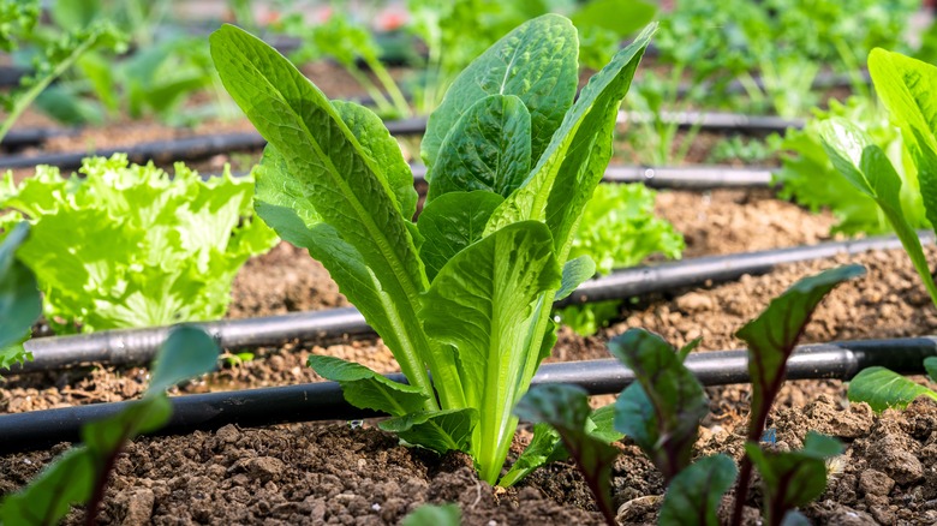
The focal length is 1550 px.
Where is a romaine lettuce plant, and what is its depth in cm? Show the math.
Position in the image: (460, 231)
Edge pixels: (453, 83), (485, 479)
Size in the image = √((485 - 453)² + (479 - 83)²) = 397 px
True size ≈ 21.0 cm
Distance from the camera = focal length · true size / size in the image = 1550 · 21.0 / 397 = 82.0 cm
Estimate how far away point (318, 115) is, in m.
0.770
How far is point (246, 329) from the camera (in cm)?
110.2
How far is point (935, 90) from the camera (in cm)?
90.4
